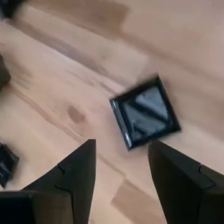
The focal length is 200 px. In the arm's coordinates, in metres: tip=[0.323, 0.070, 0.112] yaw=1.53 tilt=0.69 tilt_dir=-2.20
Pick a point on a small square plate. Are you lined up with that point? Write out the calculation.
Small square plate: at (145, 118)
Where the gripper would land if lowered vertically: (180, 130)
Gap right in the picture: about -0.035 m
Gap up in the picture: about 0.012 m
Picture right, in the arm's axes = (cos(yaw), sin(yaw)) = (cos(1.53), sin(1.53)) = (0.041, 0.999)
Picture up, in the arm's axes = (-sin(yaw), cos(yaw)) = (-0.999, 0.041)
Move = gap right * picture right + gap up * picture up = -0.035 * (0.041, 0.999) + 0.012 * (-0.999, 0.041) = (-0.013, -0.034) m
Goal = tip + move = (0.323, 0.070) + (-0.013, -0.034) = (0.310, 0.036) m
Length of the move = sqrt((-0.013)^2 + (-0.034)^2) = 0.036 m
Lined up (within 0.02 m)? 0.036 >= 0.02, so no
